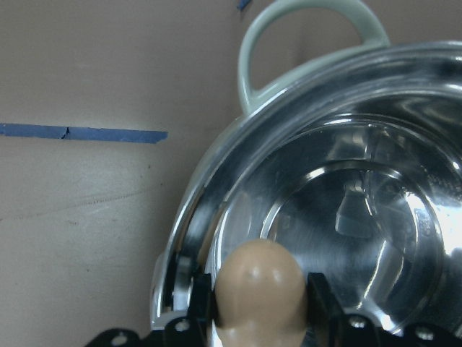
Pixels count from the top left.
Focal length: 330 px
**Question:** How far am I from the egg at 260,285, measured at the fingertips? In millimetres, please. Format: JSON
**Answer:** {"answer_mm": 29}

